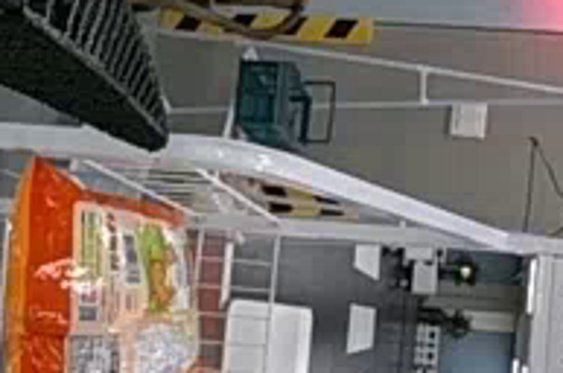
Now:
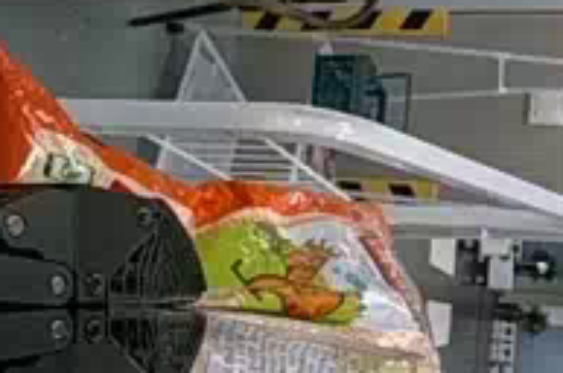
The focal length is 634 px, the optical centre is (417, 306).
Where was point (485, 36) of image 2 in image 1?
[409, 49]
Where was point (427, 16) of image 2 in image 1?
[352, 25]
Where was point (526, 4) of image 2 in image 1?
[449, 19]
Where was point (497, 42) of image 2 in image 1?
[419, 55]
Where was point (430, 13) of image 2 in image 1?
[355, 23]
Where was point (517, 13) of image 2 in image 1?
[440, 27]
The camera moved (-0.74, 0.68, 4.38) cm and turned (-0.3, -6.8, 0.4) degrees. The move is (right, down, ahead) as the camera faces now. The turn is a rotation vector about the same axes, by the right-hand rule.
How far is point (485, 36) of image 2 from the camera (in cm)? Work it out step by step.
Same point in image 1: (409, 49)
Lens distortion: small
With the camera's turn undone = (409, 49) rotated by (0.3, 6.8, -0.4) degrees = (483, 44)
Parallax in y = 44 - 36 = 8 px, too small to triangulate
Depth ≈ 225.7 cm
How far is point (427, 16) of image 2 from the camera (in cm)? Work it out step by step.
Same point in image 1: (352, 25)
Lens distortion: small
With the camera's turn undone = (352, 25) rotated by (0.3, 6.8, -0.4) degrees = (425, 23)
Parallax in y = 23 - 16 = 7 px, too small to triangulate
Depth ≈ 229.4 cm
